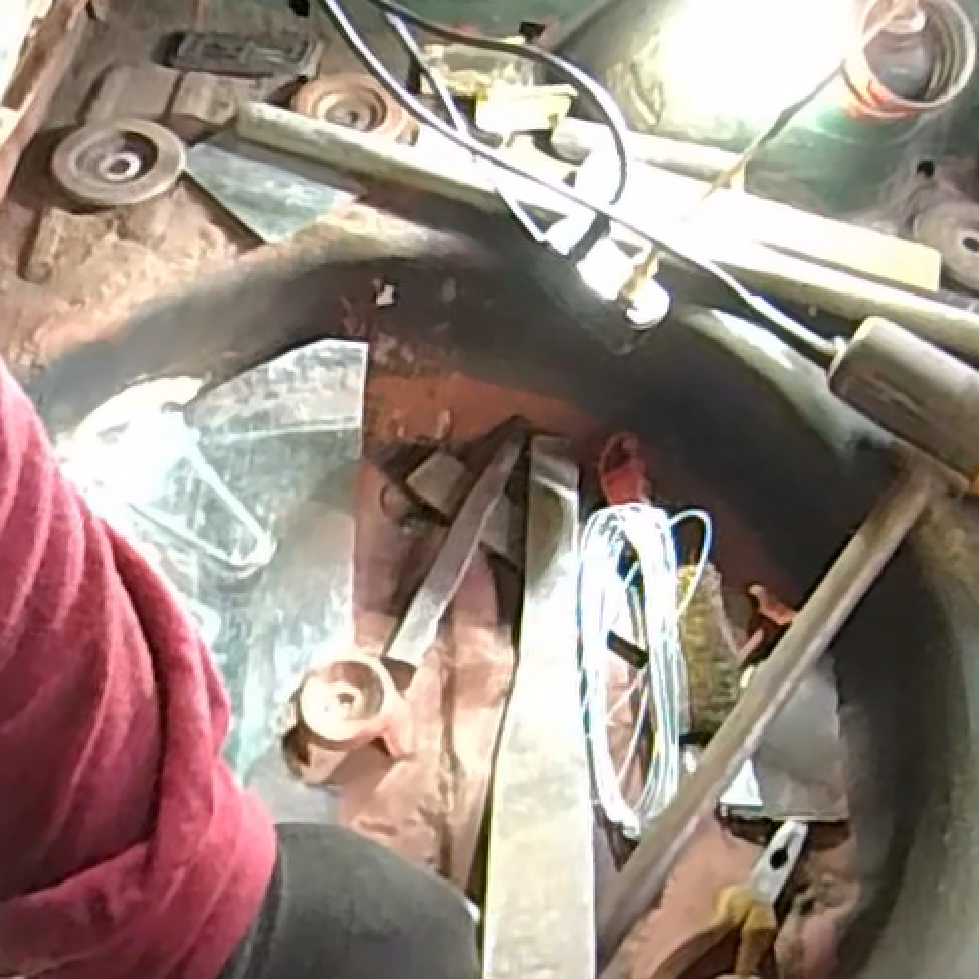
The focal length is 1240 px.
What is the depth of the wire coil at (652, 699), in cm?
79.3
